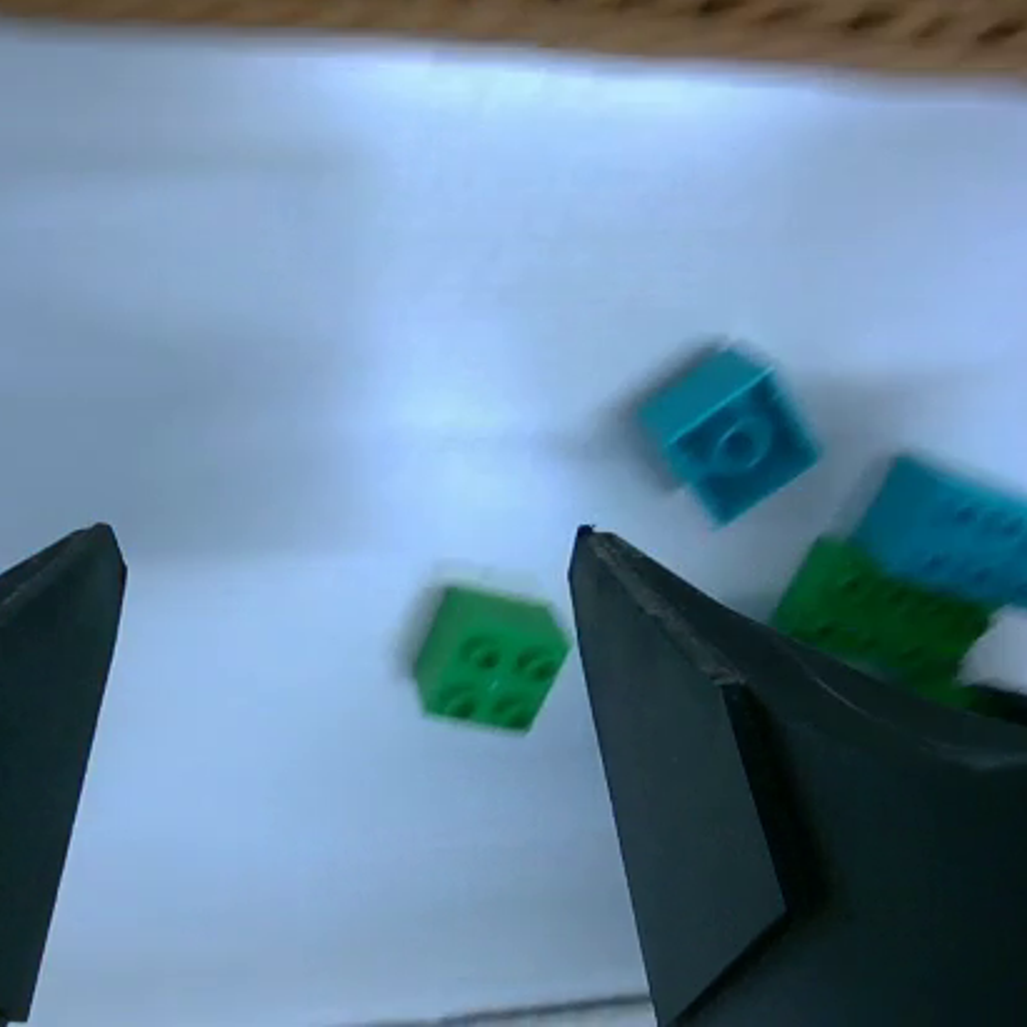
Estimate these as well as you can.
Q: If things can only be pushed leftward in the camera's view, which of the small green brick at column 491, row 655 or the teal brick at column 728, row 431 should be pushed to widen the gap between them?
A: the small green brick
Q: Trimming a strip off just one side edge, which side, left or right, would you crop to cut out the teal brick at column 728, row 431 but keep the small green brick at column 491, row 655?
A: right
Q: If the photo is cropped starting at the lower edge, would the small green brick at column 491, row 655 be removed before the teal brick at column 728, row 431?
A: yes
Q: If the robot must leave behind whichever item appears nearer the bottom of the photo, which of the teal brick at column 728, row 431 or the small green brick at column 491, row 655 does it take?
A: the teal brick
